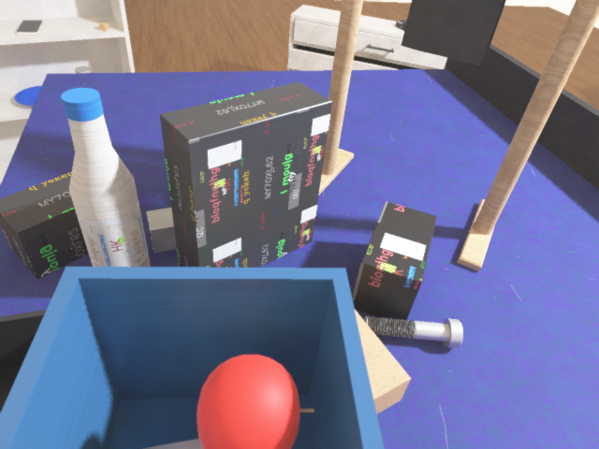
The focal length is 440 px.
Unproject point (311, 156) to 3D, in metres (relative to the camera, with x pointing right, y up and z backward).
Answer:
(0.013, 0.077, -0.498)

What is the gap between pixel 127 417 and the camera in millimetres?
398

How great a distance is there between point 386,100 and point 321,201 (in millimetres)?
418

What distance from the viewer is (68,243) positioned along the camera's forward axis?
1.703 feet

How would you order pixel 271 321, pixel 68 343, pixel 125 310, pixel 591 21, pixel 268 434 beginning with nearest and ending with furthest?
pixel 268 434
pixel 68 343
pixel 125 310
pixel 271 321
pixel 591 21

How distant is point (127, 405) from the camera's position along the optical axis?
406 mm

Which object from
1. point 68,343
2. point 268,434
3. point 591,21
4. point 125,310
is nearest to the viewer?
point 268,434

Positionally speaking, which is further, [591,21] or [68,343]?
[591,21]

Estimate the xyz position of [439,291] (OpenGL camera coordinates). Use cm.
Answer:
(17.6, -8.4, -55.3)

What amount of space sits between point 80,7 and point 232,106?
1.712 m

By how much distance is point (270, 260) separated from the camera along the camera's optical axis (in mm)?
564

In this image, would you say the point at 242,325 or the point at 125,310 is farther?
the point at 242,325

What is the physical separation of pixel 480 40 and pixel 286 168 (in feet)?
0.853

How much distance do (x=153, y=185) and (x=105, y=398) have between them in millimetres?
369

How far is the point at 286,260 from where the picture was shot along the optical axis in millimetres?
571

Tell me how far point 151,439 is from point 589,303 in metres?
0.536

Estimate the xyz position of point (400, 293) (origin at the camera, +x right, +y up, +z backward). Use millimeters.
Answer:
(109, -75, -477)

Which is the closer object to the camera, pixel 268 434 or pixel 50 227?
pixel 268 434

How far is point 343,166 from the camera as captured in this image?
2.438 ft

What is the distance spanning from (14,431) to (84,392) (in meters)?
0.097

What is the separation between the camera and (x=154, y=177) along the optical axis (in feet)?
2.242

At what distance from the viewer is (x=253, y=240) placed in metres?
0.518

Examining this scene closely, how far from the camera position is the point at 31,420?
23.9 centimetres
